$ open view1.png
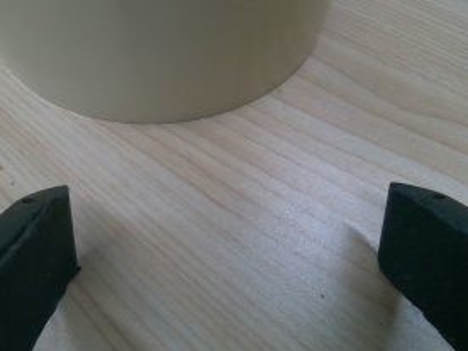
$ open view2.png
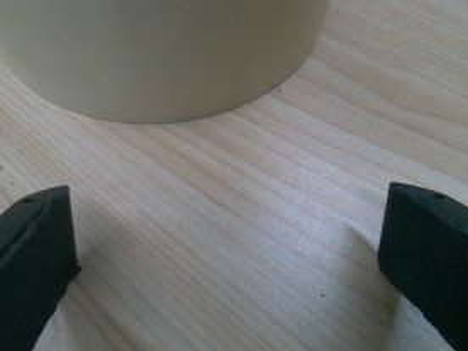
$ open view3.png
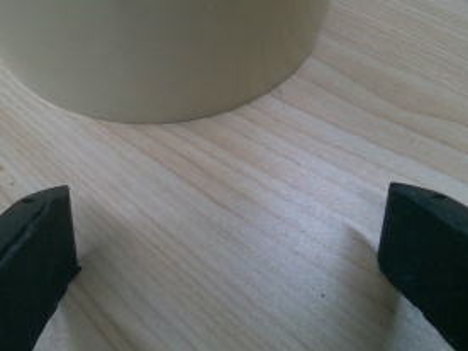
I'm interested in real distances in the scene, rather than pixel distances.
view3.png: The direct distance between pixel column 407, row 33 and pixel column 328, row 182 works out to 78 mm.
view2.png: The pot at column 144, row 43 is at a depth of 90 mm.
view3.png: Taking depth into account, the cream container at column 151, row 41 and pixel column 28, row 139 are 55 mm apart.
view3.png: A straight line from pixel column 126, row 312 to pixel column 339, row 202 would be 67 mm long.
